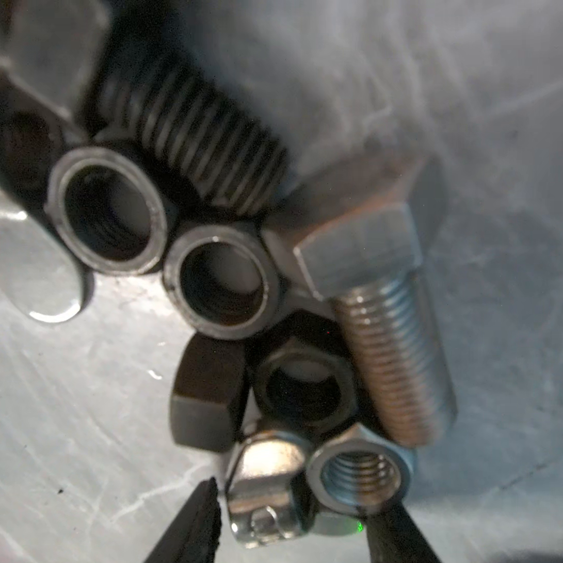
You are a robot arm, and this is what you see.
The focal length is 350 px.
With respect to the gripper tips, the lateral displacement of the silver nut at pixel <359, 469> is 0.6 inches right.
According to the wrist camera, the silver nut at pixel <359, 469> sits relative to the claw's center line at 0.8 inches up.
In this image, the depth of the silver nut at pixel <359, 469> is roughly 3.0 inches.
